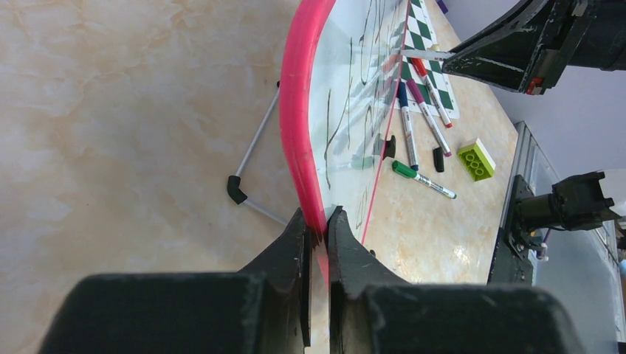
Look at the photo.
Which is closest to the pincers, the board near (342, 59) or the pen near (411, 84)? the board
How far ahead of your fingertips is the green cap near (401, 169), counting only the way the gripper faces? 206 millimetres
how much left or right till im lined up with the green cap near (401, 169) 112 millimetres right
